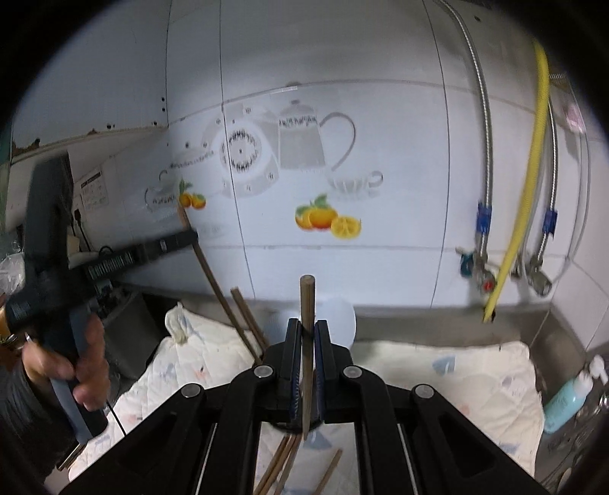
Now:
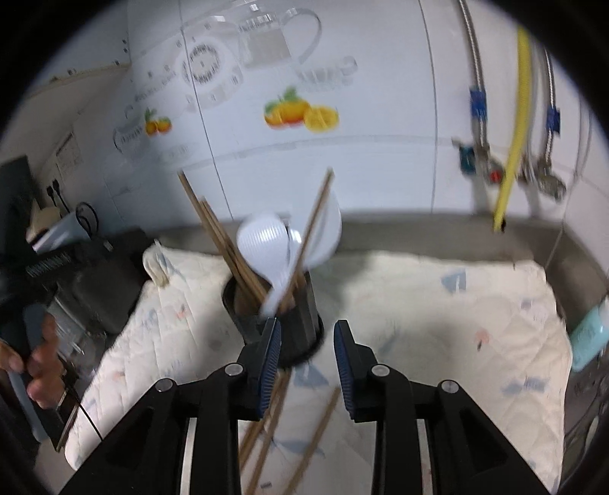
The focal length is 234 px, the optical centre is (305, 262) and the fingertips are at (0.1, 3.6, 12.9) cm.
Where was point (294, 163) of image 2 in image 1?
[318, 263]
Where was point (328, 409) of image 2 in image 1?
[330, 466]
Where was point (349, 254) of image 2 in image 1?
[358, 342]
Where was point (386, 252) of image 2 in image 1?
[388, 341]
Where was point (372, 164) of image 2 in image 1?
[385, 269]
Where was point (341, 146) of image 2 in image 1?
[360, 253]
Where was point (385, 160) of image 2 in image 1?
[396, 266]
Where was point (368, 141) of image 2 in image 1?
[384, 250]
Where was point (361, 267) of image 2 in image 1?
[366, 352]
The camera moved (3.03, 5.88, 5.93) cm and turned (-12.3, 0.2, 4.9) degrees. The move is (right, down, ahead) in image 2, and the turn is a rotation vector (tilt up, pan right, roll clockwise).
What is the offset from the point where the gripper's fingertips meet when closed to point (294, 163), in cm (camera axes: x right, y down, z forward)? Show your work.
Same point in image 1: (318, 263)
Lens distortion: too large to triangulate
Depth by eye: about 31.2 cm
Right of the camera: about -1.6 cm
Down from the camera: about -14.1 cm
Offset = (right, down, depth) - fingertips = (-1.6, -14.1, 31.2) - (0.1, 3.6, 12.9) = (-1.7, -17.7, 18.3) cm
Would closing now pinch that exact spot? no
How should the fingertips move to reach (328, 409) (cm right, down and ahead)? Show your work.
Same point in image 1: (330, 466)
Lens distortion: too large to triangulate
Depth by eye: about 23.0 cm
Right of the camera: about 2.6 cm
Down from the camera: about 16.9 cm
Offset = (right, down, depth) - fingertips = (2.6, 16.9, 23.0) - (0.1, 3.6, 12.9) = (2.5, 13.3, 10.1) cm
Would closing now pinch that exact spot? no
